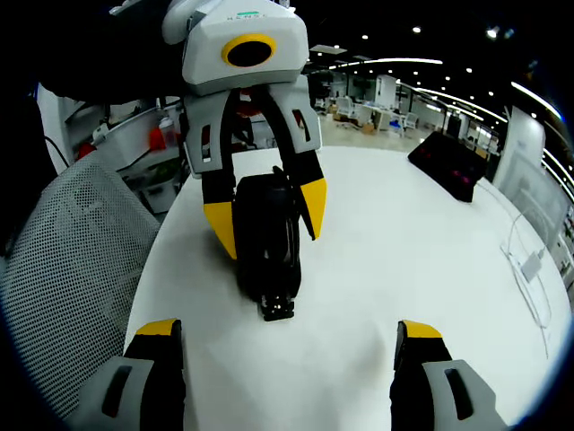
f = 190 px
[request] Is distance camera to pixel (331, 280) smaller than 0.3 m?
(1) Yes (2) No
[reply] 1
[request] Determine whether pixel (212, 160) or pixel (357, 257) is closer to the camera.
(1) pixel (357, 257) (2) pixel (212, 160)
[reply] 2
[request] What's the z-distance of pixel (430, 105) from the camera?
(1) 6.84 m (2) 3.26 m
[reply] 2
